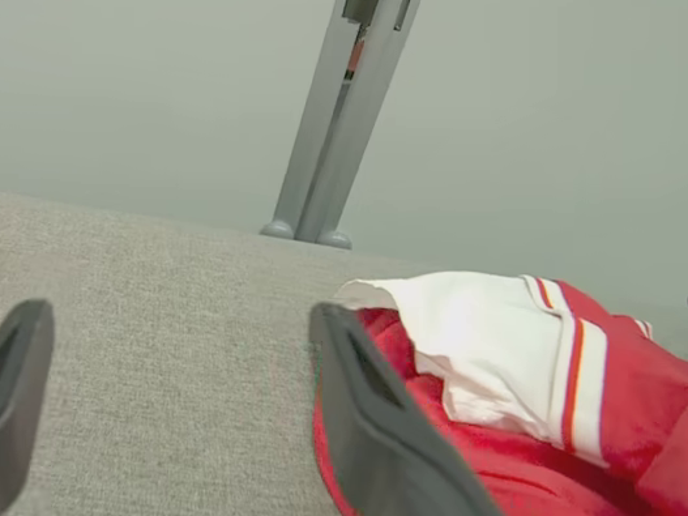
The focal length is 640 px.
the point at column 564, row 196 depth estimate: 827 mm
closest to lens, the point at column 611, row 174 or the point at column 533, row 435: the point at column 533, row 435
the point at column 263, row 429 depth value: 249 mm
